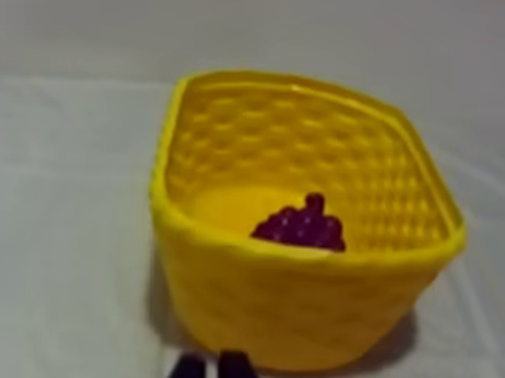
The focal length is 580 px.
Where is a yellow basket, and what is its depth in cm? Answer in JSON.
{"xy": [274, 137], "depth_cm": 46.8}
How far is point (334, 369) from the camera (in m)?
0.35
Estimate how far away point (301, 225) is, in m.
0.39
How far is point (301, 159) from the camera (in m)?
0.48
